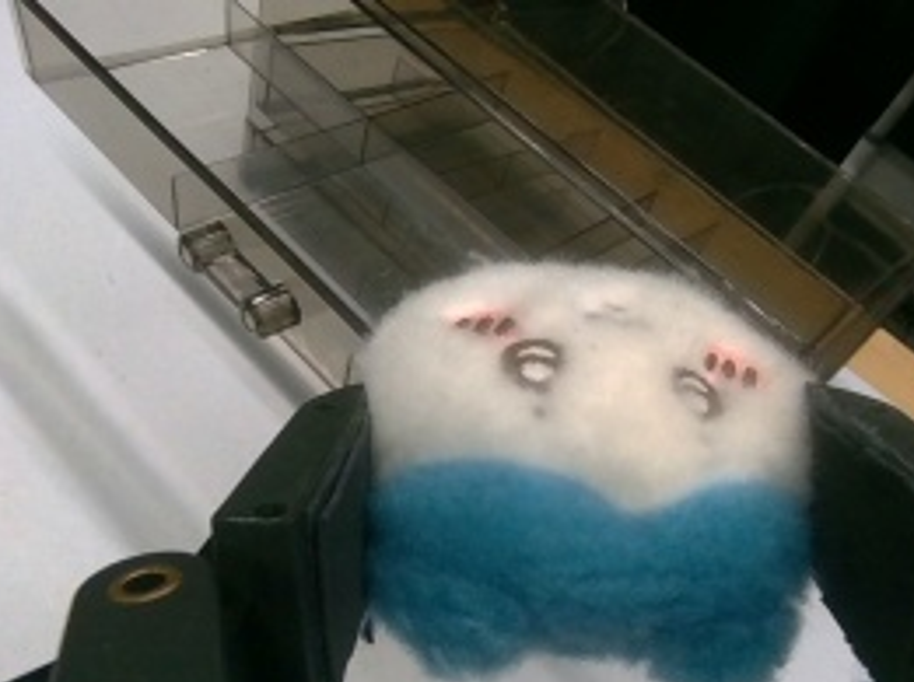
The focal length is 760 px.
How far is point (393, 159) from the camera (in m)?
0.237
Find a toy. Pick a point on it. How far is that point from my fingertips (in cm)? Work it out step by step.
Where the fingertips would meet: pixel (591, 463), depth ≈ 11.2 cm
Toy: pixel (586, 473), depth ≈ 7.4 cm
Forward = object depth - fingertip depth = 7.4 - 11.2 = -3.8 cm
Right of the fingertips ≈ -0.3 cm
Down from the fingertips ≈ -0.1 cm
Distance = √(forward² + right² + down²) = √((-3.8)² + (-0.3)² + (-0.1)²) = 3.8 cm
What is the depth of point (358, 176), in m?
0.244
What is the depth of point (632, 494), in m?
0.074
